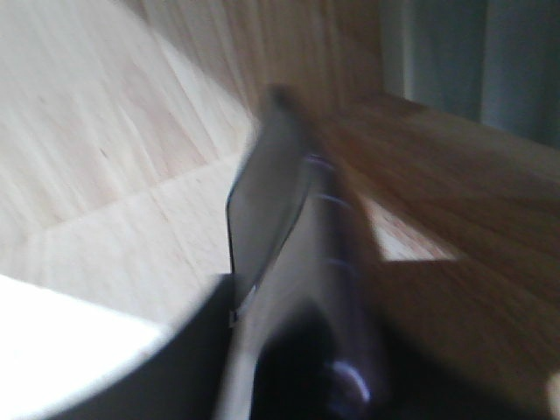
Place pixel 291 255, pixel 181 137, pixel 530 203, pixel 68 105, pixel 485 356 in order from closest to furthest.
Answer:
pixel 291 255 < pixel 485 356 < pixel 530 203 < pixel 68 105 < pixel 181 137

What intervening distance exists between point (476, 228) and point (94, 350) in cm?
17.5

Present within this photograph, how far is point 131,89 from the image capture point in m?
0.25

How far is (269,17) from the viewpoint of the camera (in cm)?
26.7

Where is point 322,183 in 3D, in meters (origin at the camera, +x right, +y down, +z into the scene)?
(0.010, -0.003, 0.099)

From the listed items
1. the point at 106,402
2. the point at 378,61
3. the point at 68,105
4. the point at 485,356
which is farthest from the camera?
the point at 378,61

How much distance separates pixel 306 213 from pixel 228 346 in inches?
1.32

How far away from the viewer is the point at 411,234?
0.20 meters

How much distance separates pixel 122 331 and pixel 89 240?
0.08 metres

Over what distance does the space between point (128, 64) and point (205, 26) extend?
0.05m

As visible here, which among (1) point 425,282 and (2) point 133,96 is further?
(2) point 133,96

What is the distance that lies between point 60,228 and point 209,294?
0.630ft

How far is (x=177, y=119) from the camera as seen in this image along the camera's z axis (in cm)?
26.5

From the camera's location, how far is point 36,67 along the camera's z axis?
22.1 cm

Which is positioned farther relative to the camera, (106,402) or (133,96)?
(133,96)

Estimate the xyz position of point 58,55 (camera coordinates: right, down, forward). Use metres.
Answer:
(-0.113, -0.072, 0.223)

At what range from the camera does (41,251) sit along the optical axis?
25.0cm

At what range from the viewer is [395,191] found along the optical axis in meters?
0.23

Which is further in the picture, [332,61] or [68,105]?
[332,61]

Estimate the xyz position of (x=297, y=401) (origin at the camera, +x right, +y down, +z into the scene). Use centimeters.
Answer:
(0.3, 3.3, 7.0)

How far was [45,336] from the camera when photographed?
0.20m

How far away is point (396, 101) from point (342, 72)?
0.162 ft

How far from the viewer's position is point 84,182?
0.838 feet
